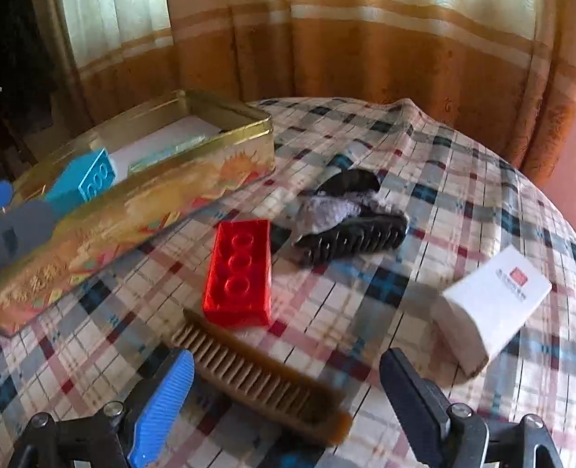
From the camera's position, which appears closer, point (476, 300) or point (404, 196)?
point (476, 300)

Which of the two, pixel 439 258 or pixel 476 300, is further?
pixel 439 258

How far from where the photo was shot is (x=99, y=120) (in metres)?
1.130

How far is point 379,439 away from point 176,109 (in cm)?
39.3

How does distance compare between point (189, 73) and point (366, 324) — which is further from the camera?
point (189, 73)

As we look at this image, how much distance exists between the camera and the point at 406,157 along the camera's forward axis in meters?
0.256

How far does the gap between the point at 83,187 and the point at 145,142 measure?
170mm

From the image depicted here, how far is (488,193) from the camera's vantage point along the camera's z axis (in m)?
0.212

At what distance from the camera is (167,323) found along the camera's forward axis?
0.481 feet

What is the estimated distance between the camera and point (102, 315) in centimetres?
15.1

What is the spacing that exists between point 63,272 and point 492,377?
26.7 cm

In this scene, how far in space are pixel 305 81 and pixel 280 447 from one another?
0.679 meters

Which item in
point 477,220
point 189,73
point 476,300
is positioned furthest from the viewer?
point 189,73

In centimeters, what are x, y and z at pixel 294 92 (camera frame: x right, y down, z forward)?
(1.7, -35.3, 64.1)

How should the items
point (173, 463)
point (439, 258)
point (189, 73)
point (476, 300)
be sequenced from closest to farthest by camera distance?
point (173, 463), point (476, 300), point (439, 258), point (189, 73)

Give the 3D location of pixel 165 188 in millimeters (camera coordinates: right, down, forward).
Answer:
(-83, -33, 180)

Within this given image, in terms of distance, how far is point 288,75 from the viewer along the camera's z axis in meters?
0.615

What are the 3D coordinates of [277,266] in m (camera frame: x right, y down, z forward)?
(-0.006, 0.020, 0.171)

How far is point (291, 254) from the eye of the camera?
178 millimetres

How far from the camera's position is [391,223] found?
0.158 meters

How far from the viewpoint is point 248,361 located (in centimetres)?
11.8

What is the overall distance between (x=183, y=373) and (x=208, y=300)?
0.046 meters

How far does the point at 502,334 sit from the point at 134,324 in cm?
20.1
